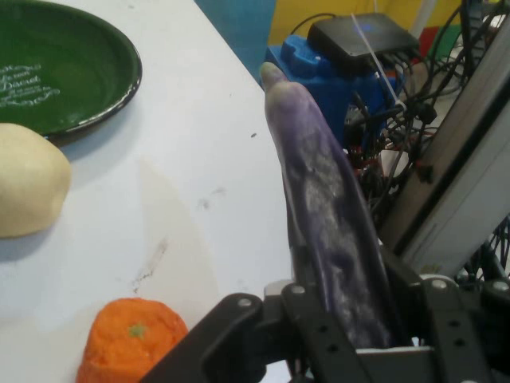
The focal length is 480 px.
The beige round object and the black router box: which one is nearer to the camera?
The beige round object.
